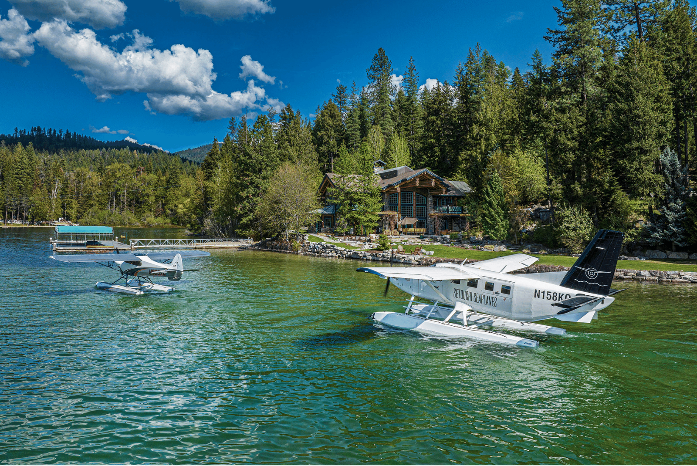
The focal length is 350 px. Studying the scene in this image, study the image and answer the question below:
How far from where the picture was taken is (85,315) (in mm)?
17078

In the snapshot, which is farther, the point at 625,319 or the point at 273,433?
the point at 625,319

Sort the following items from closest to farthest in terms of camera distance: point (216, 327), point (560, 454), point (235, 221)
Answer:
point (560, 454) < point (216, 327) < point (235, 221)

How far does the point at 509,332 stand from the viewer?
49.4ft

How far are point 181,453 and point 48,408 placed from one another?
442 centimetres

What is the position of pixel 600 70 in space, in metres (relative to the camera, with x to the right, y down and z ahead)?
(28.25, -18.24, 39.56)

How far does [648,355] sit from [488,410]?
25.1ft

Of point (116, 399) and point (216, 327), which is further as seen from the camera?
point (216, 327)

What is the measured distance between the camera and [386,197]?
59.3m

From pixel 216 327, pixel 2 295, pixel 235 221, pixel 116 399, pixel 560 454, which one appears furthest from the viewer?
pixel 235 221

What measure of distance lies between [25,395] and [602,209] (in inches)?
1797

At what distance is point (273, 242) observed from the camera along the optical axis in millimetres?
56406

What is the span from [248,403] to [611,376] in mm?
10577

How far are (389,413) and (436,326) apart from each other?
6.75m

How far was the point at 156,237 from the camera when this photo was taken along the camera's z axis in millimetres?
78938

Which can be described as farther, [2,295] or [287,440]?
[2,295]

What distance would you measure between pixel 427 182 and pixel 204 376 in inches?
2060

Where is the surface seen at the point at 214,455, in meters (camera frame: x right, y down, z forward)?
(-2.59, 4.33, 6.85)

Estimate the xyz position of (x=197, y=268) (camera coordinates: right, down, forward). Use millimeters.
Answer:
(-14661, 3416, 34375)

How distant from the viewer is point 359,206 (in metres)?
53.8

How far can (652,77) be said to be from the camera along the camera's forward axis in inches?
1313

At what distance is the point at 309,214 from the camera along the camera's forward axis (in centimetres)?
5672

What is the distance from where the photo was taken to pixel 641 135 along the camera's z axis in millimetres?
32938
